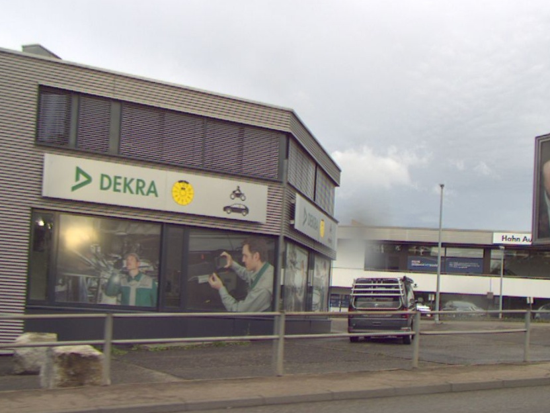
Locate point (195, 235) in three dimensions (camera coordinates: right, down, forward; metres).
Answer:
(-2.17, 0.77, 17.51)

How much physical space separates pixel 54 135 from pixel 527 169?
12.5 meters

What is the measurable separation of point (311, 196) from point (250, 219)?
5098mm

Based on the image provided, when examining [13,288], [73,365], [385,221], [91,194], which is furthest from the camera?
[385,221]

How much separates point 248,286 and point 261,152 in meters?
3.79

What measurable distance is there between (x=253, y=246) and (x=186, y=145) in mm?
3298

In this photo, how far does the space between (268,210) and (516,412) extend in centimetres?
1156

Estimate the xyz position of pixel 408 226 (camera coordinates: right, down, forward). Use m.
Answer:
(9.78, 1.48, 49.78)

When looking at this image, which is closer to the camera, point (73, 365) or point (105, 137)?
point (73, 365)

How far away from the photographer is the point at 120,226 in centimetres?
1651

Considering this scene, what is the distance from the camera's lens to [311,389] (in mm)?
7963

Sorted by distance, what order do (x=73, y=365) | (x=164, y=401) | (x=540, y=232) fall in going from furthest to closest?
(x=540, y=232) → (x=73, y=365) → (x=164, y=401)

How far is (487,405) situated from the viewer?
784cm

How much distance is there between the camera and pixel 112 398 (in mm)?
6887

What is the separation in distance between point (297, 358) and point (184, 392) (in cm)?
660

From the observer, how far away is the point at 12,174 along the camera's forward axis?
1509 cm

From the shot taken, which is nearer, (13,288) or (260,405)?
(260,405)

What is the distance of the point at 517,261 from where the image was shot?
212 ft

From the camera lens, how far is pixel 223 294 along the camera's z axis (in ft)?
58.4

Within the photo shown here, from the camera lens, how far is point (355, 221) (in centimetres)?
5029

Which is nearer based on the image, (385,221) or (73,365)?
(73,365)

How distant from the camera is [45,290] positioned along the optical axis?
18987mm

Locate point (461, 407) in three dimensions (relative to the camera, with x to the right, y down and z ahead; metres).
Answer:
(2.19, 2.28, 7.70)
